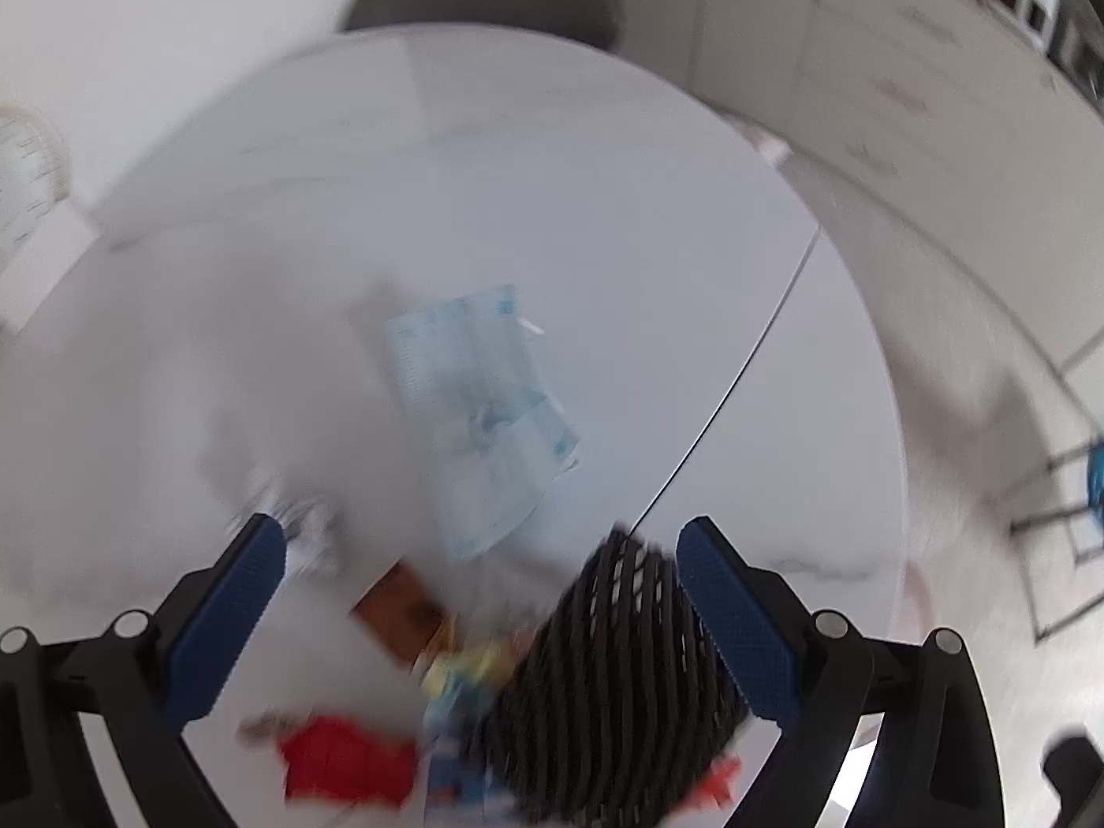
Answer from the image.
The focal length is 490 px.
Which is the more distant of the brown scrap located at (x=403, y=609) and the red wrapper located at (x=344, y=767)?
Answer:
the brown scrap
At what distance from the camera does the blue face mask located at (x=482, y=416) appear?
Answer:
28.6 cm
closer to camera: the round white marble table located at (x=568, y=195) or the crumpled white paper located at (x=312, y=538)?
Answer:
the crumpled white paper
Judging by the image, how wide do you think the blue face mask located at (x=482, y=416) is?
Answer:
8.2 cm
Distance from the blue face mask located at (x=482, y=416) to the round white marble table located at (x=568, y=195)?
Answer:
19.5 cm
